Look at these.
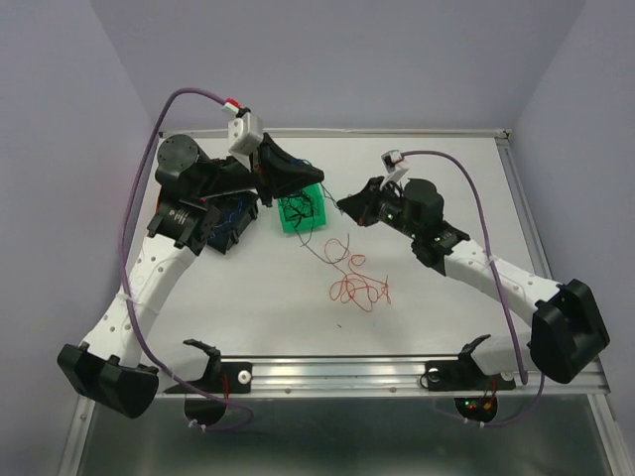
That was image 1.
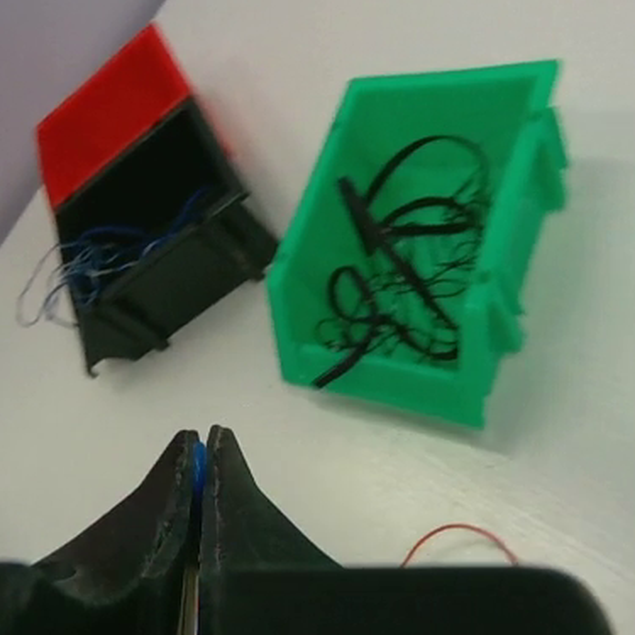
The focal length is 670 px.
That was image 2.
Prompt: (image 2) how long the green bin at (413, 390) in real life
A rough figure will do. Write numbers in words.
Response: Eighteen centimetres.

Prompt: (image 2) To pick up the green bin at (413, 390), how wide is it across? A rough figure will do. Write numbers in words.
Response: Thirteen centimetres.

